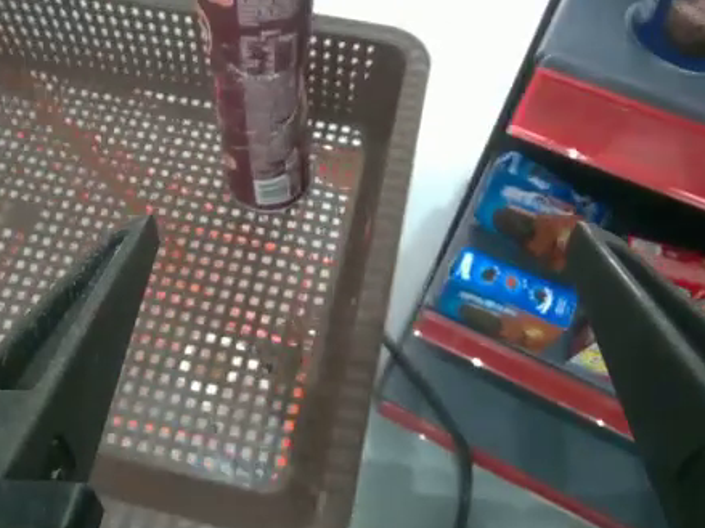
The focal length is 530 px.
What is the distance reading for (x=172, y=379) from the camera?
333 mm

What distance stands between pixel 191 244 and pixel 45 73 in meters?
0.223

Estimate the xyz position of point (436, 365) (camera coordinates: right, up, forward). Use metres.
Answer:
(0.169, -0.208, 1.086)

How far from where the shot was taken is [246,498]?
30.5cm

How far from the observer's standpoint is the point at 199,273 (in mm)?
368

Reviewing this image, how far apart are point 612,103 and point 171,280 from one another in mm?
298

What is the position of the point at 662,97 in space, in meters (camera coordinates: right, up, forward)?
(0.169, 0.092, 0.297)

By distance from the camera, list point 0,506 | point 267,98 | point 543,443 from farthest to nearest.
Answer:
point 543,443 > point 267,98 > point 0,506

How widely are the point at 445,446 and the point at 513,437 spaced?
13.3 centimetres

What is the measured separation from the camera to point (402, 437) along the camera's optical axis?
1.062 metres

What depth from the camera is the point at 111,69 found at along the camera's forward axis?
43.4 cm

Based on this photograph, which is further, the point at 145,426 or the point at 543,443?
the point at 543,443

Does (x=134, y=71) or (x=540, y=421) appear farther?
(x=540, y=421)

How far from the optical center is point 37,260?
36.3cm

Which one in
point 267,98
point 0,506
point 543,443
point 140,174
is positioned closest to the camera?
point 0,506

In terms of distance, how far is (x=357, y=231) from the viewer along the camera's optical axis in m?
0.391

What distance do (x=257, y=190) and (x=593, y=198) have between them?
46.7 centimetres

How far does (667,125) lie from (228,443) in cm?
31.3

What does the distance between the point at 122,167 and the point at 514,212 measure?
475 mm

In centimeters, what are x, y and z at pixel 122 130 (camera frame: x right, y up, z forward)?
(-18.9, 11.0, 41.8)

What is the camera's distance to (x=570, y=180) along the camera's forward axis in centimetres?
66.5

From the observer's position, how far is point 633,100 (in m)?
0.300

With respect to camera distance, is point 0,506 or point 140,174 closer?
point 0,506
